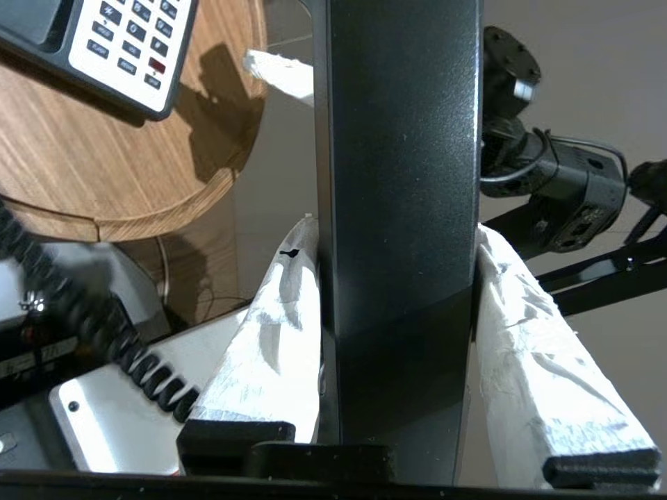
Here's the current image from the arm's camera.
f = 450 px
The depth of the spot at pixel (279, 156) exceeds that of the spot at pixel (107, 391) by 81 cm.
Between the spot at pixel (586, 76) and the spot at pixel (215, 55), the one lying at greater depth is the spot at pixel (586, 76).
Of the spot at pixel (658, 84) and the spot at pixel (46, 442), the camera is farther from the spot at pixel (658, 84).
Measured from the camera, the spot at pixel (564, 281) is 33 cm away.
